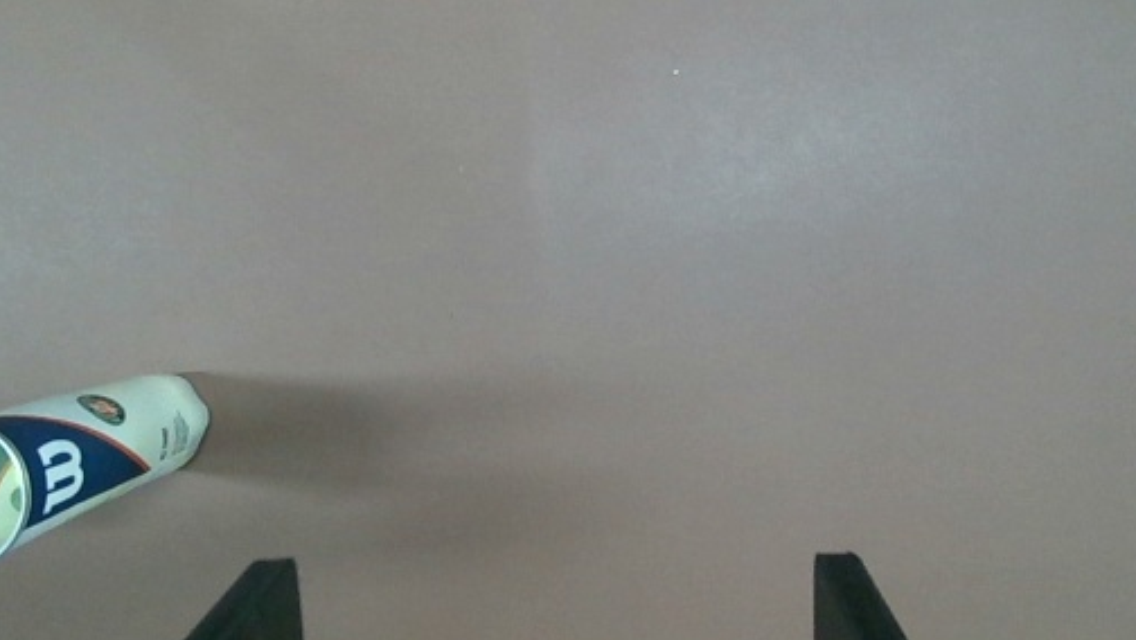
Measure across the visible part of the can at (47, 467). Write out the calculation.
True span: about 7.0 cm
Edges: (31, 402), (62, 524)
Span in pixels = sqrt((62 - 31)^2 + (524 - 402)^2) = 126 px
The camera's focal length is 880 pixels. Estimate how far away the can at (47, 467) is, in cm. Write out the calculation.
Depth = focal length * true span / span in pixels = 880 * 7.0 / 126 = 48.9 cm
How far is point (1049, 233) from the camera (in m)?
0.634
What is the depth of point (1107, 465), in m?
0.634
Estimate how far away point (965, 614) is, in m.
0.635
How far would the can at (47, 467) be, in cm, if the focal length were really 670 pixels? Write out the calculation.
Depth = focal length * true span / span in pixels = 670 * 7.0 / 126 = 37.2 cm
